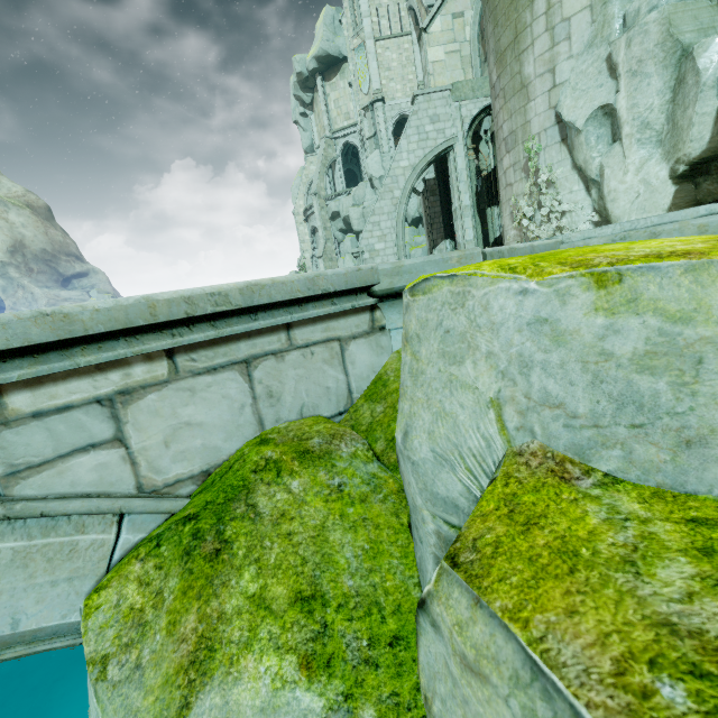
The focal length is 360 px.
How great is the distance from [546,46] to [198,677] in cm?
1168

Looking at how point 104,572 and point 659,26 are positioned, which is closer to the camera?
point 104,572

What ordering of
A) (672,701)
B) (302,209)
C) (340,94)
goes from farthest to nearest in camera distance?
(302,209)
(340,94)
(672,701)

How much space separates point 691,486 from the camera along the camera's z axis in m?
0.99

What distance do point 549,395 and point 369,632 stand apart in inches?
56.8

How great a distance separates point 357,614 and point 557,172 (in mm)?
9833

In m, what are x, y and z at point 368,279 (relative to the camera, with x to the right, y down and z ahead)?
(0.08, -0.66, 3.01)

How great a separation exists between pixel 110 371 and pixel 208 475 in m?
0.91

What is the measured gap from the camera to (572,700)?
0.60 m

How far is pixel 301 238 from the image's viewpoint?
147 feet

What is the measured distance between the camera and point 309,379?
287cm

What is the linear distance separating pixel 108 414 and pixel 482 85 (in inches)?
753

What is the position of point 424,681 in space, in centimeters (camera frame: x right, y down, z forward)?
(19, 92, 102)

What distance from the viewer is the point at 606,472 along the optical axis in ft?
3.57

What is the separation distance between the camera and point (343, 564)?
1.95m

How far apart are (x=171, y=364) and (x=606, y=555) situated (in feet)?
7.65

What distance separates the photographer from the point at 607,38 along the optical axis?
23.5 feet

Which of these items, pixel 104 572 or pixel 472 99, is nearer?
pixel 104 572

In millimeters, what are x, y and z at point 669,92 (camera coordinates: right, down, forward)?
(5586, -4798, 6465)

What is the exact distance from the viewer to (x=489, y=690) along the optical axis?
0.74m

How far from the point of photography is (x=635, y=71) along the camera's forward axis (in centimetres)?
666

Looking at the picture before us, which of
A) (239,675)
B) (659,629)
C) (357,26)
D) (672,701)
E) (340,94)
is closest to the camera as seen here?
(672,701)

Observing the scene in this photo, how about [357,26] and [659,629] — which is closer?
[659,629]
